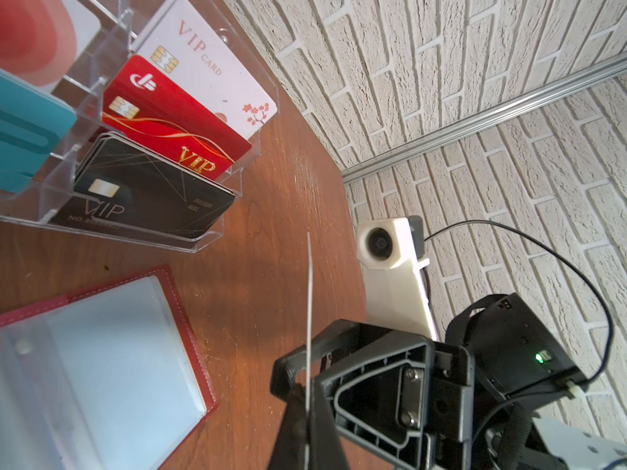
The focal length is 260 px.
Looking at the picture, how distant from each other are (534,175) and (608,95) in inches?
8.77

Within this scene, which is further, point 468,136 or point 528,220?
point 468,136

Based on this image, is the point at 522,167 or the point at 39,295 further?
the point at 522,167

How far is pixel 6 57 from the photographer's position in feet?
0.332

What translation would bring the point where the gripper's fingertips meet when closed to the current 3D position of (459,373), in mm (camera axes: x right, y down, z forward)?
(88, 21, 60)

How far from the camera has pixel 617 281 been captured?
54.7 centimetres

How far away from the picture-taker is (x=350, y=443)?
38.1 centimetres

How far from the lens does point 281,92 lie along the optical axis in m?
0.515

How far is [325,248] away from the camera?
50.7cm

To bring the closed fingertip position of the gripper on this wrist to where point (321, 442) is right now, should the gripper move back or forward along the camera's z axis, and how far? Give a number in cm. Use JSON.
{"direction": "back", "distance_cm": 2.9}

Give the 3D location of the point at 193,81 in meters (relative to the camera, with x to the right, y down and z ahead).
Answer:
(-0.070, -0.083, 0.154)

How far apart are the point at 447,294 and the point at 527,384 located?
0.529 metres

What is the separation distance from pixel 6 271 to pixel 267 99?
167 mm

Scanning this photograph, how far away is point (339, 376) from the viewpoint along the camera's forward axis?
4.71 inches

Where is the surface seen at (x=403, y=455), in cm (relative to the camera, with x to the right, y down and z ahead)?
(4.7, 10.8, 13.5)

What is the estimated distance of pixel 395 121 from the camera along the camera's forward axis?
709mm

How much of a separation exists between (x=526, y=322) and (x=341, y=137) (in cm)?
62.0

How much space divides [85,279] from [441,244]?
0.733 metres

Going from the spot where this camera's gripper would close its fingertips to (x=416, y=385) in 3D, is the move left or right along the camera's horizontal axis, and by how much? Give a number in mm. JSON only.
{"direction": "right", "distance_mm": 59}

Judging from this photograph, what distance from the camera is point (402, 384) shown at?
0.475 feet

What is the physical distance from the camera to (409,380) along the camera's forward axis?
0.144 meters

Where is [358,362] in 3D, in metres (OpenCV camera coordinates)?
(0.022, 0.059, 0.129)

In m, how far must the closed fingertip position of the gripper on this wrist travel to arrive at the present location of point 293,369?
0.042

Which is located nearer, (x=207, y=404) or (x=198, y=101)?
(x=198, y=101)

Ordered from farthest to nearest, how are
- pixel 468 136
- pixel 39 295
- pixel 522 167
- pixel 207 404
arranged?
pixel 468 136 > pixel 522 167 > pixel 207 404 > pixel 39 295

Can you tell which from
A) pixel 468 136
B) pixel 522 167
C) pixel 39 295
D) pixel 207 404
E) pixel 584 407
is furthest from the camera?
pixel 468 136

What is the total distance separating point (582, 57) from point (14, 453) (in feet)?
3.265
